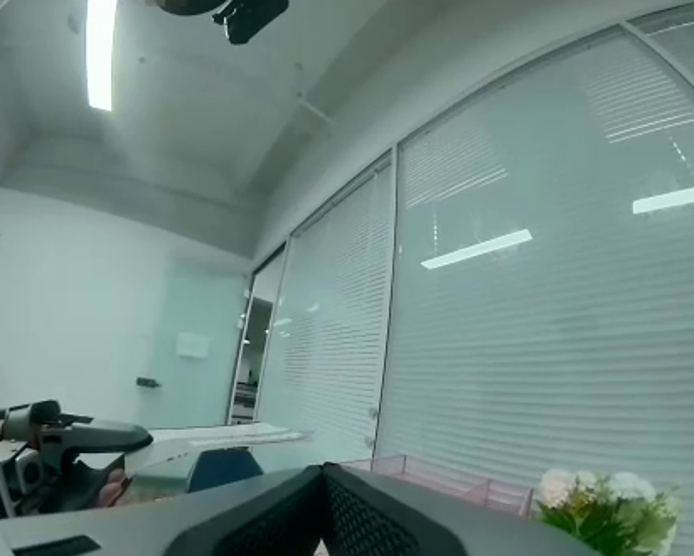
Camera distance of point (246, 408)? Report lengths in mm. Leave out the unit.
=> 2338
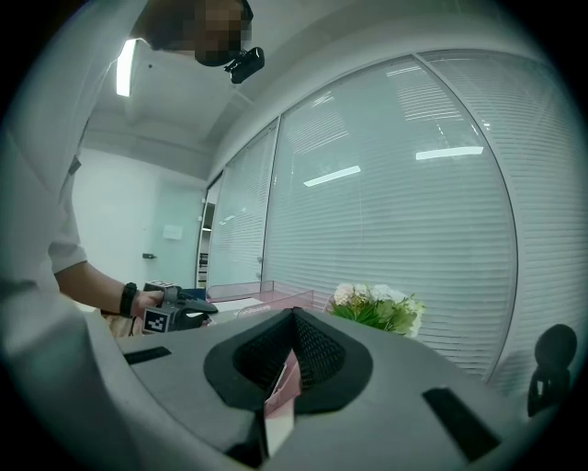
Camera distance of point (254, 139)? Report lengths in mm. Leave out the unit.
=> 1325
